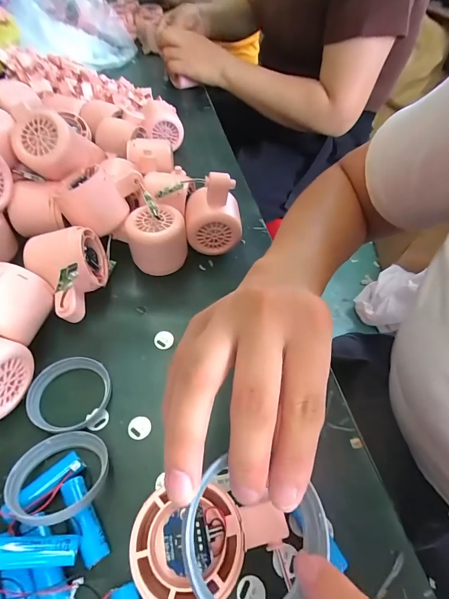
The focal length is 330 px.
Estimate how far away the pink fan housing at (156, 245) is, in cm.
33.3
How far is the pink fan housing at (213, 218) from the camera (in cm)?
34.1
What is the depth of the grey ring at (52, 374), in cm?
25.1
